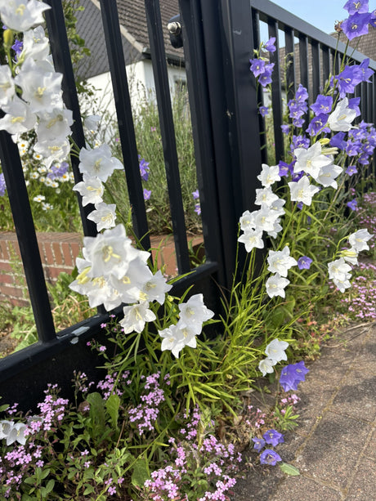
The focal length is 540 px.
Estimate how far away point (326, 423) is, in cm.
111.4
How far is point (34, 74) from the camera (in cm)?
76.9
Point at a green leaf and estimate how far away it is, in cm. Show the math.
Location: (96, 413)
Opposite edges: (94, 392), (99, 436)
Size in pixels = √((99 − 94)² + (436 − 392)²) = 44 px
Physical size ≈ 8.4 cm
Depth = focal length × physical size / size in pixels = 540 × 8.4 / 44 = 103.1 cm
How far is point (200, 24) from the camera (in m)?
1.29
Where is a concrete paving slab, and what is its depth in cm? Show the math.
Location: (333, 449)
Opposite edges: (315, 477), (352, 419)
Size in pixels = √((352 − 315)² + (477 − 419)²) = 69 px
Physical size ≈ 13.3 cm
Depth = focal length × physical size / size in pixels = 540 × 13.3 / 69 = 104.1 cm
